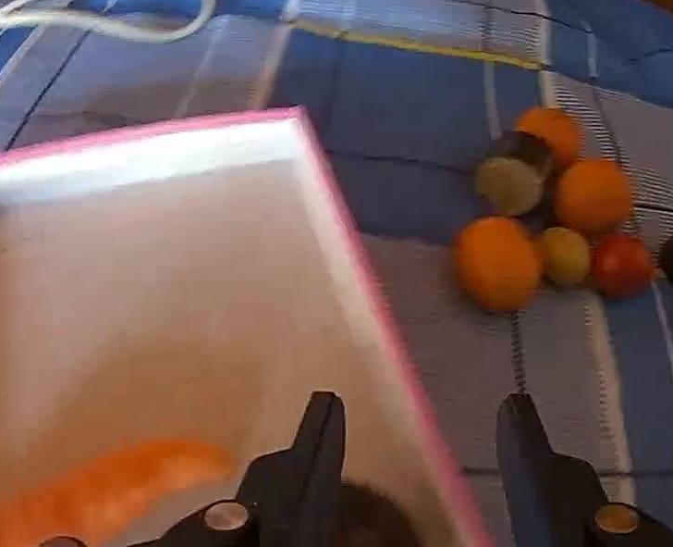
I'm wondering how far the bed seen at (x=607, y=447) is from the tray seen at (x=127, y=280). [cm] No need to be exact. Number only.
21

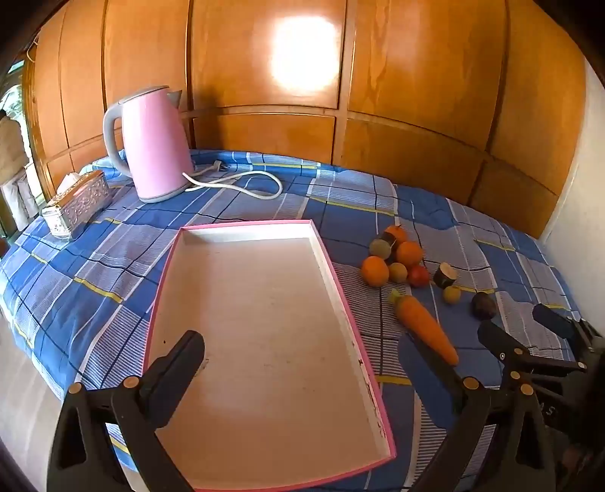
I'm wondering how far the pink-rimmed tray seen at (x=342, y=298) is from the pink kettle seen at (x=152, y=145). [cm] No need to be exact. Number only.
44

